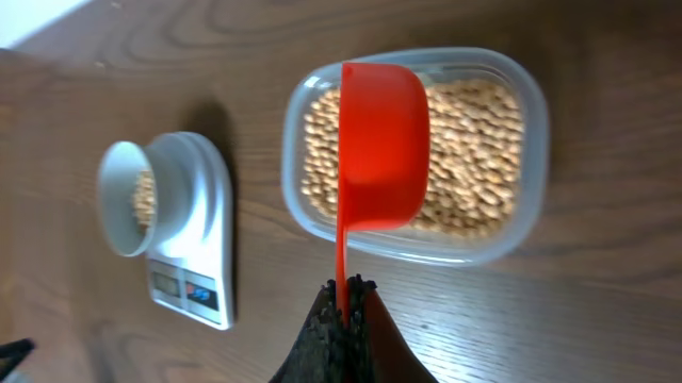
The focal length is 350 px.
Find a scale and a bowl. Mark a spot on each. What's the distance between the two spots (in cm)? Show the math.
Scale: pixel (190, 259), depth ≈ 39.8 cm
Bowl: pixel (129, 159), depth ≈ 38.2 cm
Offset across the image ≈ 13.0 cm
Depth offset = 39.8 − 38.2 = 1.6 cm
Straight-line distance = √(offset across the image² + depth offset²) = √(13.0² + 1.6²) = 13.1 cm
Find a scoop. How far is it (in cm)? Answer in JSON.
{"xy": [394, 173], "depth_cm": 10.0}
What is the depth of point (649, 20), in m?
0.19
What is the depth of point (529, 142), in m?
0.17
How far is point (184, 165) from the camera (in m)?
0.37
